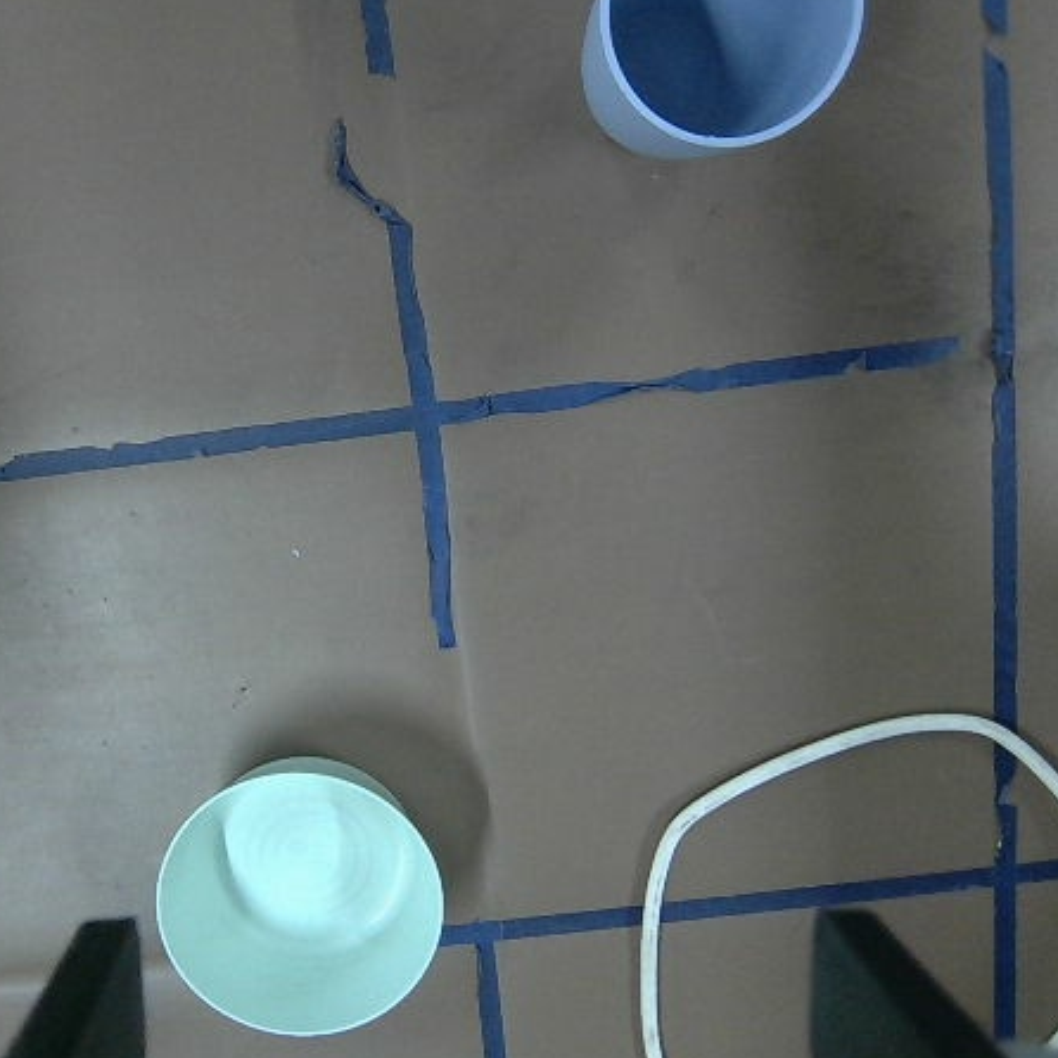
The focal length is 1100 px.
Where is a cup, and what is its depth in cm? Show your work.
Position in the image: (297, 883)
Endpoints: (219, 792), (378, 1014)
Apparent size = √((378 - 219)² + (1014 - 792)²) = 273 px
Actual size ≈ 11.6 cm
Depth = focal length × actual size / apparent size = 1100 × 11.6 / 273 = 46.7 cm
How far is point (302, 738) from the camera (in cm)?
48.4
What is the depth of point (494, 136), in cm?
43.0
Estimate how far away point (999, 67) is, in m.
0.422
